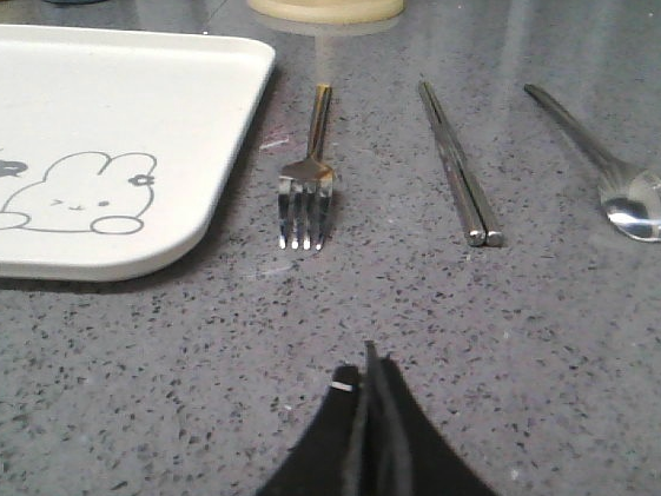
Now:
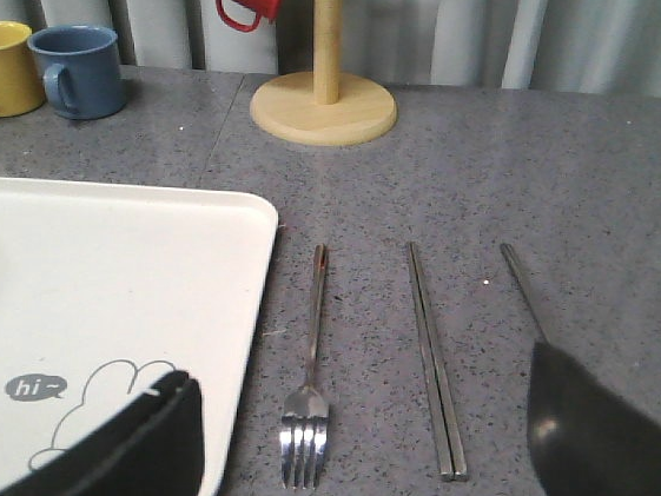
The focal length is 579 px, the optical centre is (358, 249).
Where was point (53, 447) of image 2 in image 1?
[5, 210]
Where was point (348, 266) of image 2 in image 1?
[354, 98]
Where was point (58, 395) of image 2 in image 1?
[16, 174]
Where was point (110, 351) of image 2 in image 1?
[79, 145]
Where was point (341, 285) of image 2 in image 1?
[346, 110]
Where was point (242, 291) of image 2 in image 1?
[234, 110]
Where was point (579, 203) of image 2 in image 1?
[606, 61]
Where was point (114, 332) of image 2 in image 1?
[87, 134]
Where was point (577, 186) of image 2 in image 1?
[603, 52]
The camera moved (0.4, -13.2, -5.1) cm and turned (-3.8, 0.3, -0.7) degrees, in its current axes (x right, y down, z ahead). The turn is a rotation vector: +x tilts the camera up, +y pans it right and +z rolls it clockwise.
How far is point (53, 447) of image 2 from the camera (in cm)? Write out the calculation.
In image 1: (5, 210)
Lens distortion: small
With the camera's turn undone = (5, 210) rotated by (3.8, -0.3, 0.7) degrees = (-1, 167)
Disparity in y = 167 - 447 = -280 px
Pixels from centre = 167 - 249 = -82 px
Depth = (focal length × move down - pixels from centre × move ahead) / disparity = (579 × (-13.2) - (-82) × (-5.1)) / (-280) = (-7642.8 - 418.2) / (-280) = -8061 / (-280) = 28.8 cm
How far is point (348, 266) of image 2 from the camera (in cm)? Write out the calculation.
In image 1: (354, 98)
Lens distortion: small
With the camera's turn undone = (354, 98) rotated by (3.8, -0.3, 0.7) degrees = (353, 56)
Disparity in y = 56 - 266 = -210 px
Pixels from centre = 56 - 249 = -193 px
Depth = (focal length × move down - pixels from centre × move ahead) / disparity = (579 × (-13.2) - (-193) × (-5.1)) / (-210) = (-7642.8 - 984.3) / (-210) = -8627.1 / (-210) = 41.1 cm
